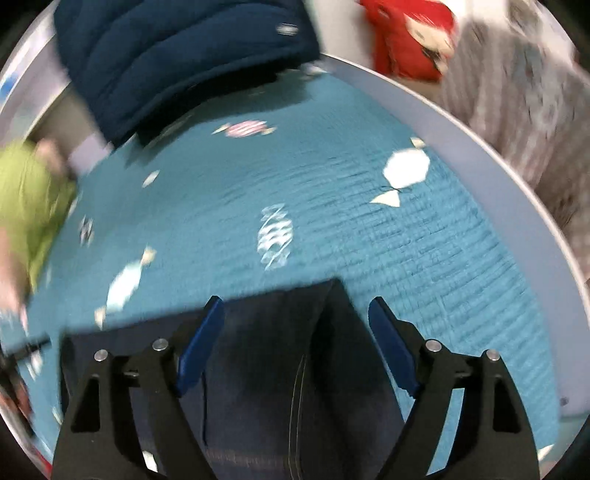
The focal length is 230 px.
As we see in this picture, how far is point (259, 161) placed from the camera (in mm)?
354

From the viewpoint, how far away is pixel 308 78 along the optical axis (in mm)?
533

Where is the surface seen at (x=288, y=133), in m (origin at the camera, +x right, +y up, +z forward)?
(-0.012, 0.195, 0.383)

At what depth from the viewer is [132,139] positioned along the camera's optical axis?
63.8cm

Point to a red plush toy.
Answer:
(405, 37)

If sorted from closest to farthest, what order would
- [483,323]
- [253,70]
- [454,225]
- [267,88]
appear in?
1. [483,323]
2. [454,225]
3. [253,70]
4. [267,88]

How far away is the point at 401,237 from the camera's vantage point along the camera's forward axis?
0.227 m

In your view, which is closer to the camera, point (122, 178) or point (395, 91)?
point (395, 91)

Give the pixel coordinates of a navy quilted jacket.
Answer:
(184, 51)

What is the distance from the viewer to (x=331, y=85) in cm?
47.3

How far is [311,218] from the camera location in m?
0.267

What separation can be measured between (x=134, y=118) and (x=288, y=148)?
374 mm

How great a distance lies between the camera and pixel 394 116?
1.159ft

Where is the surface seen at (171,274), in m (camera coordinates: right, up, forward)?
(-0.164, -0.044, 0.267)

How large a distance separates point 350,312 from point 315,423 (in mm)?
107

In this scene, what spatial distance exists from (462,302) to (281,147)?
0.345 metres

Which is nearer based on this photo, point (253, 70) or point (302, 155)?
point (302, 155)

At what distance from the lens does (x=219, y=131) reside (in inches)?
17.95

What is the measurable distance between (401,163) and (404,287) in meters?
0.183
